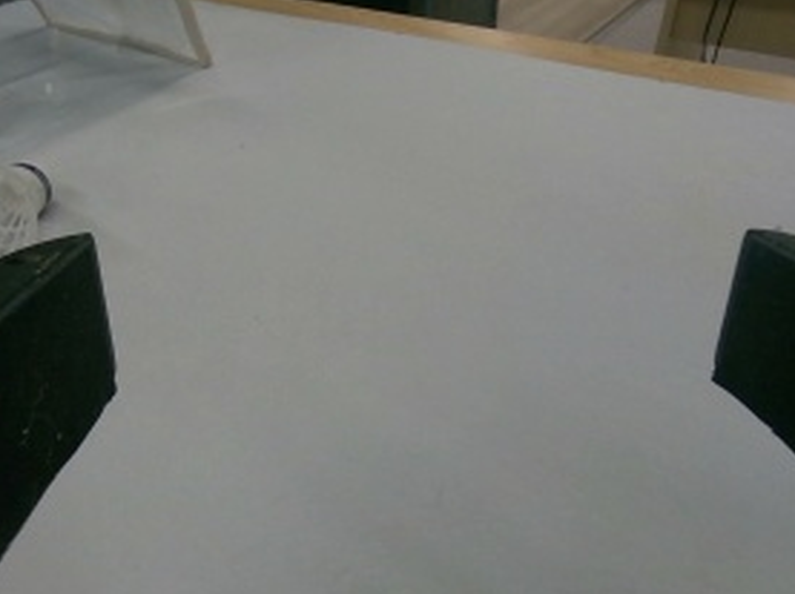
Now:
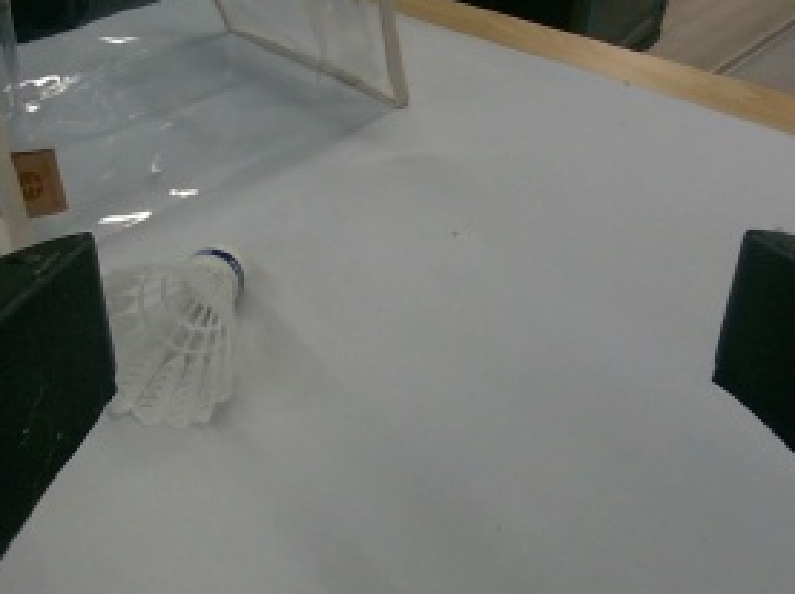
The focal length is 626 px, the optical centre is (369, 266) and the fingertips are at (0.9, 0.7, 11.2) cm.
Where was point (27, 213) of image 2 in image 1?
out of view
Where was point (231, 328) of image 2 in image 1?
[40, 226]
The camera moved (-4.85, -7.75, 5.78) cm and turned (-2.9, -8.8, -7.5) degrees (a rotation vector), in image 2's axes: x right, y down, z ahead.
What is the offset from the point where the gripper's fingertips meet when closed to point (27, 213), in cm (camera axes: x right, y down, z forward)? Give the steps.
In image 1: out of view, so can't triangulate
Estimated depth: about 28.1 cm
Right of the camera = (x - centre x) * depth / focal length = (27 - 369) * 28.1 / 626 = -15.4 cm
Down from the camera = (y - centre y) * depth / focal length = (213 - 266) * 28.1 / 626 = -2.4 cm
From the fingertips = (right, down, depth) - fingertips = (-15.4, -2.4, 28.1) - (0.9, 0.7, 11.2) = (-16.3, -3.1, 16.9) cm
Between the fingers? no
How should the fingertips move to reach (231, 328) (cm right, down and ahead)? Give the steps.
In image 1: (40, 226)
Lens distortion: small
Without the rotation = (40, 226) rotated by (2.9, 8.8, 7.5) degrees = (162, 163)
Shift in y = 163 - 328 = -165 px
Pixels from centre = 163 - 266 = -103 px
Depth = (focal length * move down - pixels from centre * move ahead) / shift = (626 * (-7.75) - (-103) * 5.78) / (-165) = (-4851.5 - (-595.34)) / (-165) = -4256.16 / (-165) = 25.8 cm
Right of the camera = (x - centre x) * depth / focal length = (231 - 369) * 25.8 / 626 = -5.7 cm
Down from the camera = (y - centre y) * depth / focal length = (328 - 266) * 25.8 / 626 = 2.6 cm
From the fingertips = (right, down, depth) - fingertips = (-5.7, 2.6, 25.8) - (0.9, 0.7, 11.2) = (-6.6, 1.9, 14.6) cm
Between the fingers? no
